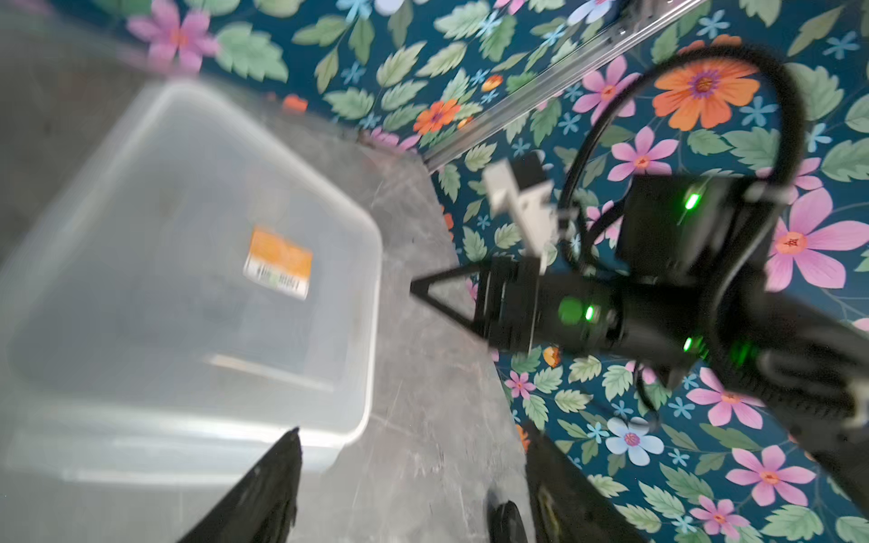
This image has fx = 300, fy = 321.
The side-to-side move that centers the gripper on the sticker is 12.8 cm left.
